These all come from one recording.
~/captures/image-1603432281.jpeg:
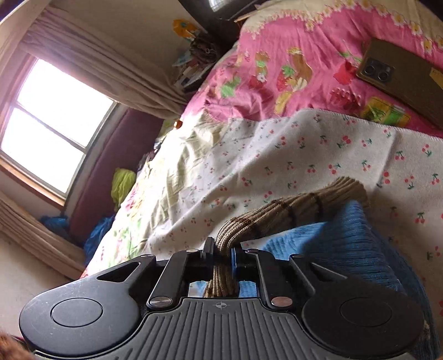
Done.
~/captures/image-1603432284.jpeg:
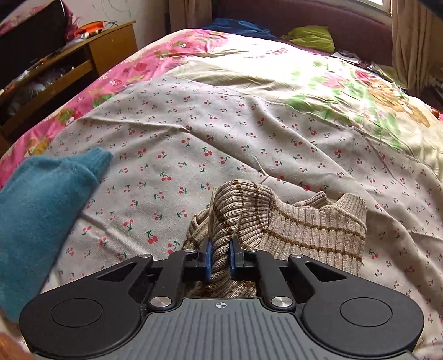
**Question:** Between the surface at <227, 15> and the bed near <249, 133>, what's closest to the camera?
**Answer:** the bed near <249, 133>

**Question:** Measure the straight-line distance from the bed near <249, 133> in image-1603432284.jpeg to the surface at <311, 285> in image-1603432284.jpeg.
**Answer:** 31.6 cm

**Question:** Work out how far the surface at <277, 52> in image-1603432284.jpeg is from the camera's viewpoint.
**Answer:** 66.8 cm

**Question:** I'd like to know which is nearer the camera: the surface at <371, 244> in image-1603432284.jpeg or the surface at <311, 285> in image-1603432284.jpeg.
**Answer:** the surface at <311, 285> in image-1603432284.jpeg

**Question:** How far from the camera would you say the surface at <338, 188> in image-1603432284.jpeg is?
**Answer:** 26.4 cm

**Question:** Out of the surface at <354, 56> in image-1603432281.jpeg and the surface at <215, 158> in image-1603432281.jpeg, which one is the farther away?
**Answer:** the surface at <215, 158> in image-1603432281.jpeg

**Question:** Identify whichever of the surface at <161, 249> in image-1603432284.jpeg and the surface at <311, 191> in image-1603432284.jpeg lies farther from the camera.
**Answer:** the surface at <311, 191> in image-1603432284.jpeg

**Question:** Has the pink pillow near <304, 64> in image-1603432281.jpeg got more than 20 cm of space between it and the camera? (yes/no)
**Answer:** yes

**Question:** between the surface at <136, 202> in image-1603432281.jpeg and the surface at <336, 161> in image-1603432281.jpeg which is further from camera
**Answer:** the surface at <136, 202> in image-1603432281.jpeg

